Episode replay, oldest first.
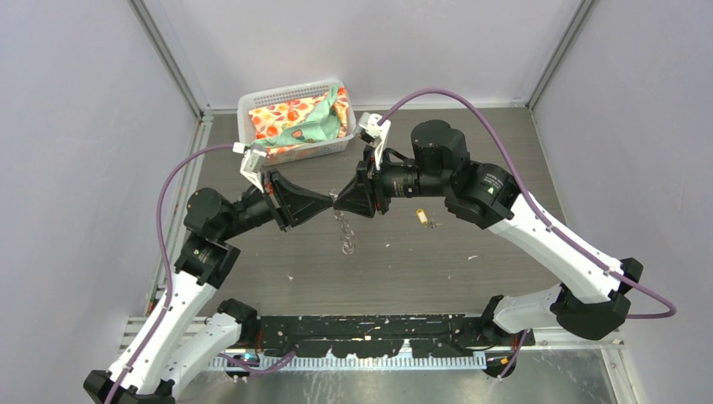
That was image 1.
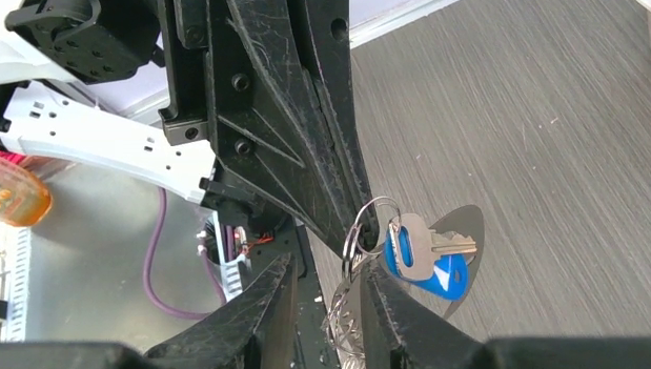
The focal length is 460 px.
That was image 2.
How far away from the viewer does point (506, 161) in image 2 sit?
roughly 54.1 cm

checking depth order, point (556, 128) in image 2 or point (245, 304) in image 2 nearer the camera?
point (245, 304) in image 2

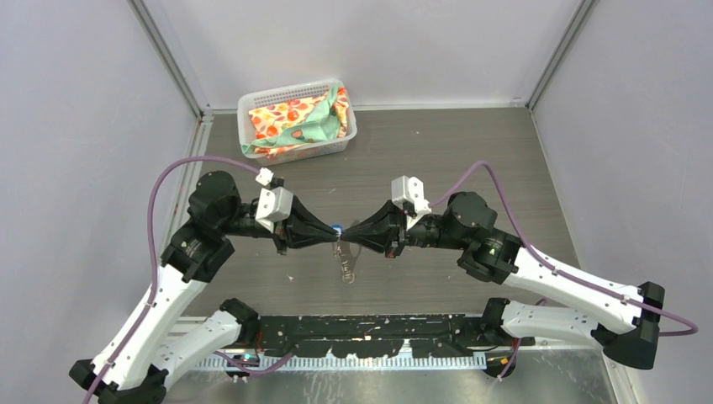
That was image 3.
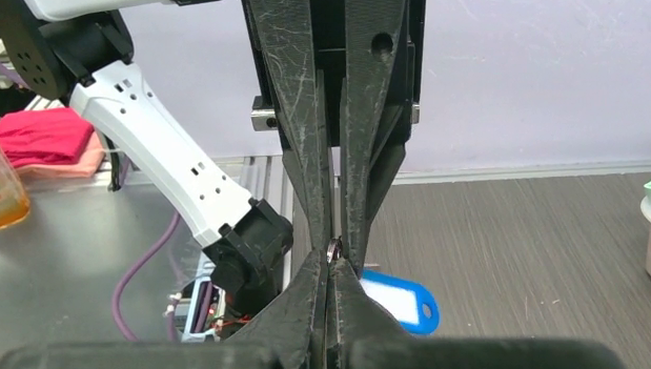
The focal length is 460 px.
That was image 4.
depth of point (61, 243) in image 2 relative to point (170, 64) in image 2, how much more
roughly 54.5 cm

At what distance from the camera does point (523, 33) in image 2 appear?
roughly 61.1 cm

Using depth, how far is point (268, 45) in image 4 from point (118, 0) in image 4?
roughly 23.8 cm

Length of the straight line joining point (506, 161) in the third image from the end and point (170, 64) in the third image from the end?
roughly 45.1 cm

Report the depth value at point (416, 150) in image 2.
roughly 58.8 cm

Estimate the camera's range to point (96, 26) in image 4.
roughly 43.7 cm

